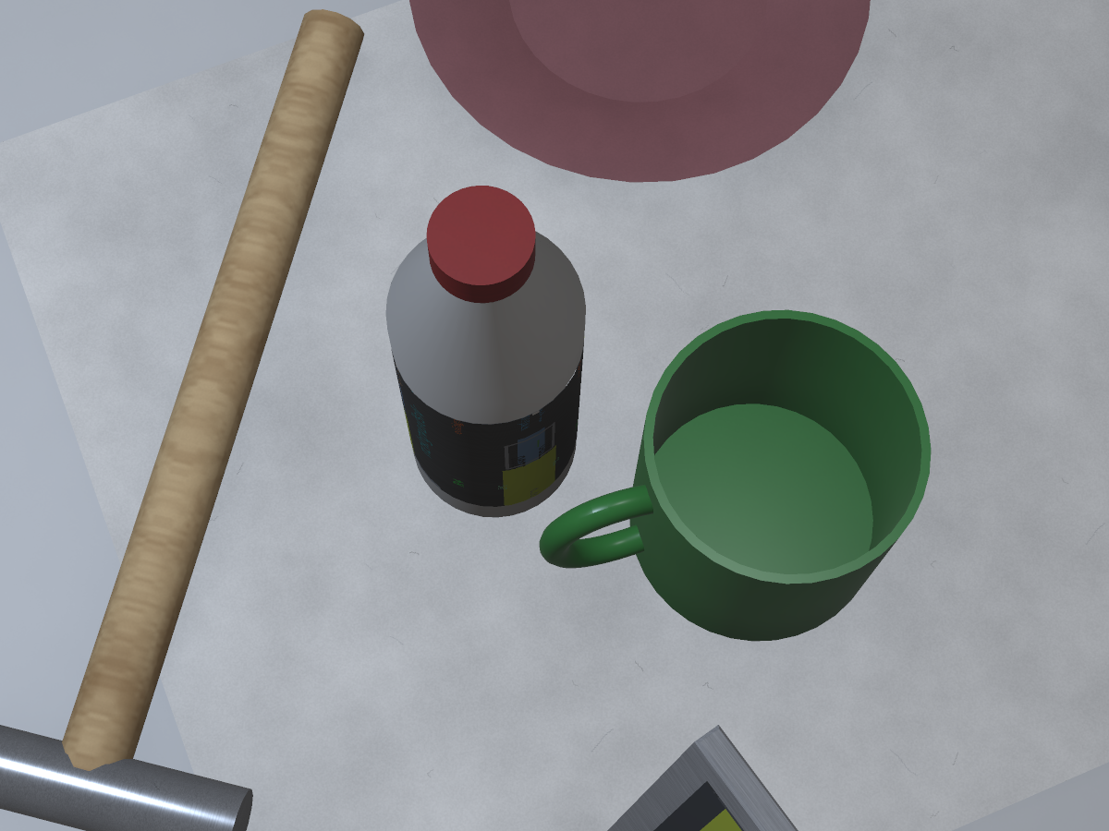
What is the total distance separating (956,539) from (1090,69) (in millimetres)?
206

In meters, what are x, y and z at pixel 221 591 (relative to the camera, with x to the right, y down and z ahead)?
(-0.120, 0.064, 0.653)

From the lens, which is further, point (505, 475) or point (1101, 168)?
point (1101, 168)

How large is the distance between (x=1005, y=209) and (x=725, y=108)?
0.380 ft

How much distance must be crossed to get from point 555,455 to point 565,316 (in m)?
0.10

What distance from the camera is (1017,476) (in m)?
0.67

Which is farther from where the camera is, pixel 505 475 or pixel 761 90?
pixel 761 90

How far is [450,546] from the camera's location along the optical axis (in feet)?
2.16

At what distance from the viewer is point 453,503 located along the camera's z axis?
2.162ft

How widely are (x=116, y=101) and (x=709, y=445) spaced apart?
0.890 feet

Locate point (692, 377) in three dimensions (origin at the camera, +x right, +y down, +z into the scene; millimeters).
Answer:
(47, -13, 617)

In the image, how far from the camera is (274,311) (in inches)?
26.47

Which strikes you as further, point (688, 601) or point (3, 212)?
point (3, 212)

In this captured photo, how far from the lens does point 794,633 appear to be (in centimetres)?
64.5

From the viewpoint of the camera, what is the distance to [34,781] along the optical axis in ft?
1.99

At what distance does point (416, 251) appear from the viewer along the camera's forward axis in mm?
546

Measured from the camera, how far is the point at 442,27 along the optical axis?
712 millimetres
